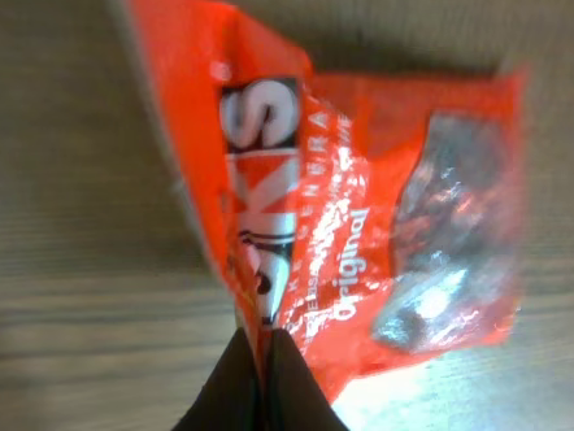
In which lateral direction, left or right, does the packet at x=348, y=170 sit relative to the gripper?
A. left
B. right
B
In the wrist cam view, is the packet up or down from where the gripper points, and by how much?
1.9 cm up.
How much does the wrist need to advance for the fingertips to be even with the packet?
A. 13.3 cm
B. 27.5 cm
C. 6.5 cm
C
